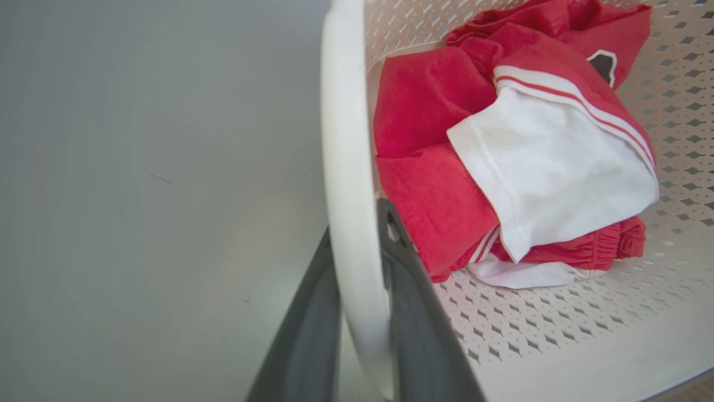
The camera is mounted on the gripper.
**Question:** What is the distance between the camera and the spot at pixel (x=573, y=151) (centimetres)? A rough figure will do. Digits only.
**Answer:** 15

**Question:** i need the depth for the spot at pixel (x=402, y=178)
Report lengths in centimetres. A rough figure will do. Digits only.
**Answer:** 15

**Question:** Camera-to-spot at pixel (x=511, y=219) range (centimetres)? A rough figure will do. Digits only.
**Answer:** 16

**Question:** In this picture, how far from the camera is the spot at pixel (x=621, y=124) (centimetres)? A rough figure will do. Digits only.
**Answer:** 15

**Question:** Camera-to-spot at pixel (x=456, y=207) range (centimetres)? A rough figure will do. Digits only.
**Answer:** 15

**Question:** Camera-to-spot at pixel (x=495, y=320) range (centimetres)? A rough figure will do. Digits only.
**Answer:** 15

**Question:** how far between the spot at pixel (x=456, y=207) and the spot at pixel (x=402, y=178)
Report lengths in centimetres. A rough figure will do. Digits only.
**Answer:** 3

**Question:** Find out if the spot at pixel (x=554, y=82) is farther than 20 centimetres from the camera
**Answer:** no

